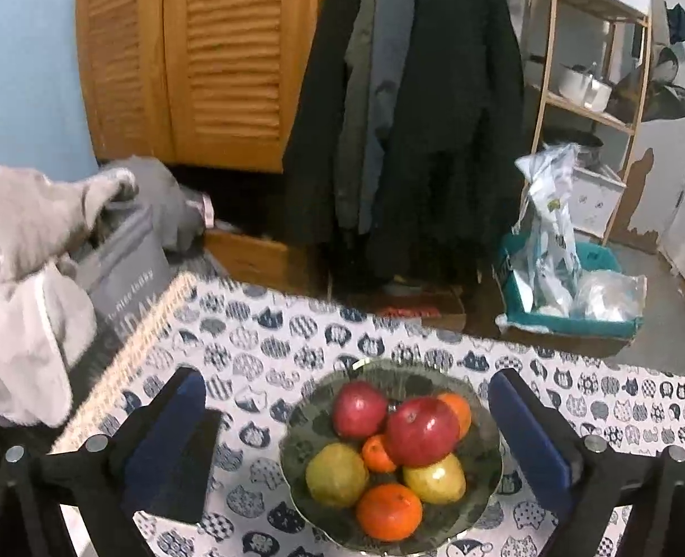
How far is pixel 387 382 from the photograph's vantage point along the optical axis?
0.444 metres

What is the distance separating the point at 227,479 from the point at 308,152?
0.555m

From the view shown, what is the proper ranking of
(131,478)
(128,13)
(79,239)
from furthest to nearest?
1. (128,13)
2. (79,239)
3. (131,478)

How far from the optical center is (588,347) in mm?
588

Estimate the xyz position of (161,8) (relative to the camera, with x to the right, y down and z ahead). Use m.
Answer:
(-0.424, -0.623, 0.527)

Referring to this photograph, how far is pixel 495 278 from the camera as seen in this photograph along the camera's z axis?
687mm

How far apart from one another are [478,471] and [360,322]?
26.6 centimetres

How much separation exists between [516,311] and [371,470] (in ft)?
1.369

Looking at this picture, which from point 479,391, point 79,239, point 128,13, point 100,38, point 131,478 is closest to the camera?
point 131,478

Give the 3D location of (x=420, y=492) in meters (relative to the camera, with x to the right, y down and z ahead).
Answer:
(0.079, 0.218, 0.294)

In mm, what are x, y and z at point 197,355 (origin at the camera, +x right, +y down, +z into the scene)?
(-208, 111, 453)

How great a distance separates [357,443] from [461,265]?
1.889ft

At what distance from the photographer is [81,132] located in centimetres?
77.9

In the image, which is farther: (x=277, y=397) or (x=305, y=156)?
(x=305, y=156)

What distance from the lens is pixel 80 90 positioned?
706mm

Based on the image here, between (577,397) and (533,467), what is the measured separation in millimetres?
463

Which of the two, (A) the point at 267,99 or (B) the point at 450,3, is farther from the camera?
(A) the point at 267,99

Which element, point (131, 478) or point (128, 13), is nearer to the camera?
point (131, 478)

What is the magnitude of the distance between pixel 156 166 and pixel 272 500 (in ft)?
2.499

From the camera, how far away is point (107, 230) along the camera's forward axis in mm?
541

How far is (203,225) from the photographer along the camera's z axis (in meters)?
0.911

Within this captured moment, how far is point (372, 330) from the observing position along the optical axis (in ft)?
1.615

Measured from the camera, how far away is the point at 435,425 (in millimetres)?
287
